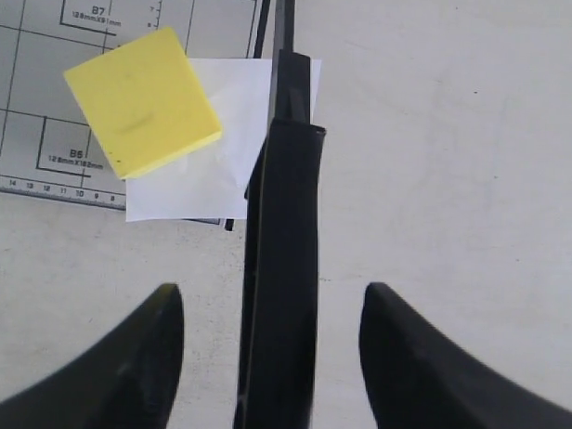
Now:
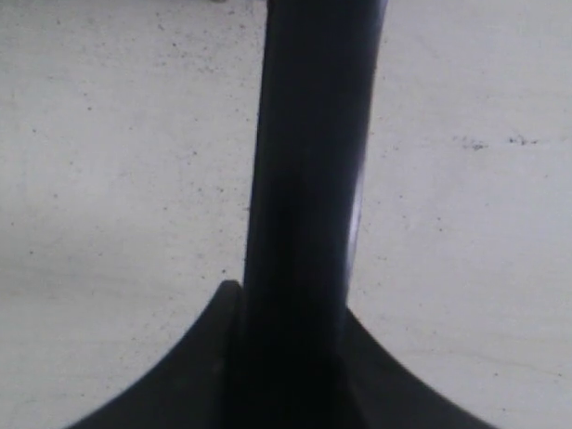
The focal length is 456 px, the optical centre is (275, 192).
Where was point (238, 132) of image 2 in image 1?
[203, 286]
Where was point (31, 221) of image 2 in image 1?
[115, 322]
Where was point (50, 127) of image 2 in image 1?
[127, 284]
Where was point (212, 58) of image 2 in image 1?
[194, 257]
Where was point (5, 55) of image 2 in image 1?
[112, 256]
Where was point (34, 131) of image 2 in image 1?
[120, 286]
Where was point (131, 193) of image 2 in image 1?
hidden
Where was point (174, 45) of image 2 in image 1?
[179, 252]
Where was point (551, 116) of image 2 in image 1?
[329, 282]
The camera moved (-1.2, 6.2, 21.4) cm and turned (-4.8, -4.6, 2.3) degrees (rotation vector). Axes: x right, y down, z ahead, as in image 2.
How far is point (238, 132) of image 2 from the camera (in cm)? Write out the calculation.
Same point in image 1: (203, 286)
Lens distortion: small
Without the rotation = (203, 286) rotated by (4.8, 4.6, -2.3) degrees = (244, 248)
Shift in y = 248 - 132 = 116 px
Pixels from centre = 248 - 192 = 56 px
Depth = (focal length * move down - pixels from centre * move ahead) / shift = (456 * 6.2 - 56 * 21.4) / 116 = (2827.2 - 1198.4) / 116 = 1628.8 / 116 = 14.0 cm
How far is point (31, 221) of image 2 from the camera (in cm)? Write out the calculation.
Same point in image 1: (115, 322)
Lens distortion: small
Without the rotation = (115, 322) rotated by (4.8, 4.6, -2.3) degrees = (162, 284)
Shift in x = 162 - 31 = 131 px
Pixels from centre = 162 - 275 = -113 px
Depth = (focal length * move right - pixels from centre * move ahead) / shift = (456 * (-1.2) - (-113) * 21.4) / 131 = (-547.2 - (-2418.2)) / 131 = 1871 / 131 = 14.3 cm
